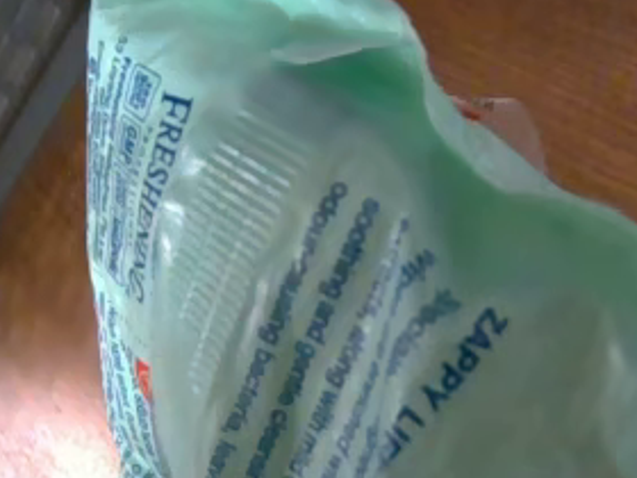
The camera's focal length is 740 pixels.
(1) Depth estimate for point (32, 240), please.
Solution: Looking through the camera, point (32, 240) is about 19.4 inches away.
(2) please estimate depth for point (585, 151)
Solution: The camera sees point (585, 151) at a depth of 12.3 inches.
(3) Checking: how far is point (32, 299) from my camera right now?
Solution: As far as I can tell, point (32, 299) is 18.9 inches from the camera.
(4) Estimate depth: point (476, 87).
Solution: Seen from the camera, point (476, 87) lies at a depth of 13.7 inches.
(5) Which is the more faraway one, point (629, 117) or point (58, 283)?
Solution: Between point (58, 283) and point (629, 117), the one that lies farther from the camera is point (58, 283).
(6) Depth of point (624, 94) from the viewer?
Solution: The camera's distance to point (624, 94) comes out to 12.2 inches.
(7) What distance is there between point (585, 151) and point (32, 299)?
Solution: The distance of point (585, 151) from point (32, 299) is about 13.8 inches.
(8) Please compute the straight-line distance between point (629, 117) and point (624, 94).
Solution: The distance from point (629, 117) to point (624, 94) is 0.4 inches.
